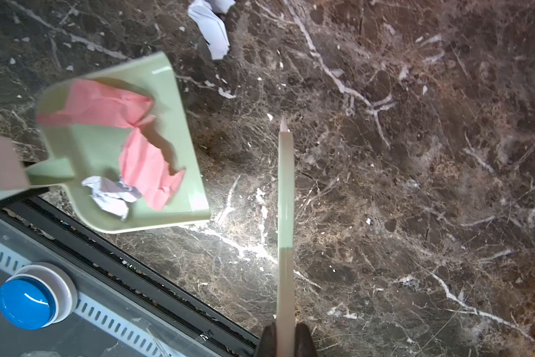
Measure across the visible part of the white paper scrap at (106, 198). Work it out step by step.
True size ≈ 2.8 cm
Edge pixels: (101, 209), (114, 182)
Size in the image = √((114 - 101)² + (209 - 182)²) = 30 px
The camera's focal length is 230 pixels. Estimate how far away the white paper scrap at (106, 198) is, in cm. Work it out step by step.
Distance = focal length · true size / size in the image = 230 · 2.8 / 30 = 21.5 cm
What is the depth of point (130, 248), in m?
0.318
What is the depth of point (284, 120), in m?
0.273
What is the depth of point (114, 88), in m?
0.186
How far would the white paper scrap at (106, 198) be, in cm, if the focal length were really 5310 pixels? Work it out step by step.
Distance = focal length · true size / size in the image = 5310 · 2.8 / 30 = 495.6 cm
